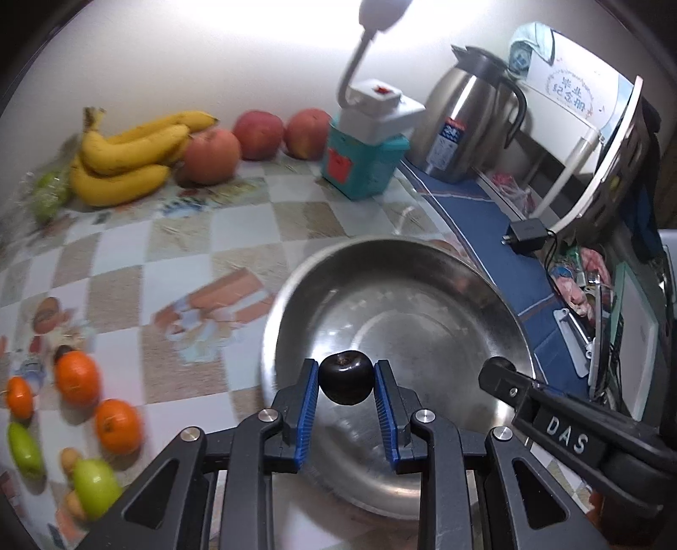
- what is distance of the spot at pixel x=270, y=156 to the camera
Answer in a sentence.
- From the lens, the spot at pixel x=270, y=156 is about 313mm away.
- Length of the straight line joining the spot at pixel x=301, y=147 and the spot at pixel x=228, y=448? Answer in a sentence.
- The real-world distance between the spot at pixel x=301, y=147 and the spot at pixel x=228, y=448 is approximately 355mm.
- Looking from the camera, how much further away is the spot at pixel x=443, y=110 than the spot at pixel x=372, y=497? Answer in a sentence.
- Subtracting the depth of the spot at pixel x=372, y=497 from that of the spot at pixel x=443, y=110 gives 191mm.
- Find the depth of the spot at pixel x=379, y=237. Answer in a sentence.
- Seen from the camera, the spot at pixel x=379, y=237 lies at a depth of 224mm.
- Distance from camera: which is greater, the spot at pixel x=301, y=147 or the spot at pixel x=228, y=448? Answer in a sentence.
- Of the spot at pixel x=301, y=147 and the spot at pixel x=228, y=448, the one sitting further away is the spot at pixel x=301, y=147.
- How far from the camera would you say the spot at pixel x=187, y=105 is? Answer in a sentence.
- The spot at pixel x=187, y=105 lies at roughly 252mm from the camera.
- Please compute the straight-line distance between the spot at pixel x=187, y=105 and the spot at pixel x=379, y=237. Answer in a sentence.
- In the real scene, the spot at pixel x=187, y=105 and the spot at pixel x=379, y=237 are separated by 349mm, point to point.
